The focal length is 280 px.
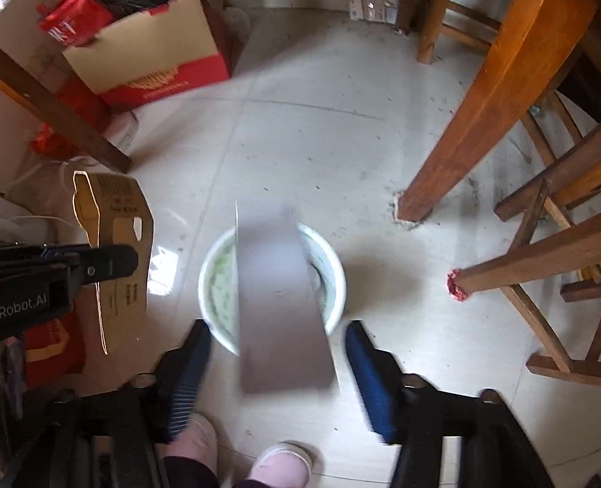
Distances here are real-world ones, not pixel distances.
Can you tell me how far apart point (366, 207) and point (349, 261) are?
0.110 metres

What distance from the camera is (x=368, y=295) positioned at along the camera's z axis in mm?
489

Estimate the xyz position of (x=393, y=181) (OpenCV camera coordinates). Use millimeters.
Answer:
(189, -128, 537)

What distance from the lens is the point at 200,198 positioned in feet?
1.799

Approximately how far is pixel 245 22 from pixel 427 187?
788mm

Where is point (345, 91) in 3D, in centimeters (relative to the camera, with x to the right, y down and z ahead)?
(11.3, -36.3, 59.2)

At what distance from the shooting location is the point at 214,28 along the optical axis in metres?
0.466

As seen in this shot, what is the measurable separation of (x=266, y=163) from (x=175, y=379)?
1.730 feet

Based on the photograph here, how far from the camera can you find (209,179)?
21.93 inches

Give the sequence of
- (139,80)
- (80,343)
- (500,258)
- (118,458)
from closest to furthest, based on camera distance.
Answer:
(118,458)
(500,258)
(80,343)
(139,80)

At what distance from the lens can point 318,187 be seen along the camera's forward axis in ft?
1.772

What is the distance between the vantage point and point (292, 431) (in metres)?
0.437

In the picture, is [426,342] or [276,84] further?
[276,84]

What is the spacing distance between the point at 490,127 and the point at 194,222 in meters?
0.521

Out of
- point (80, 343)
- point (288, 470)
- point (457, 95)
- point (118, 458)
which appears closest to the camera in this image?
point (118, 458)

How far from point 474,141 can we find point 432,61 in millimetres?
596

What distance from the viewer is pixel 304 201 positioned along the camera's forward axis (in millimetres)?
535

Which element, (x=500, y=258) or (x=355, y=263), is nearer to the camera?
(x=500, y=258)

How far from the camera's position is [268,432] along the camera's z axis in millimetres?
437

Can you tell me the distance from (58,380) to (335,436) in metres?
0.698

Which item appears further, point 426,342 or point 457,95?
point 457,95

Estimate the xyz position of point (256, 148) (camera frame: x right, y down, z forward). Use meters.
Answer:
(-0.091, -0.204, 0.567)

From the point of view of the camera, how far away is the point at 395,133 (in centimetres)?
56.1
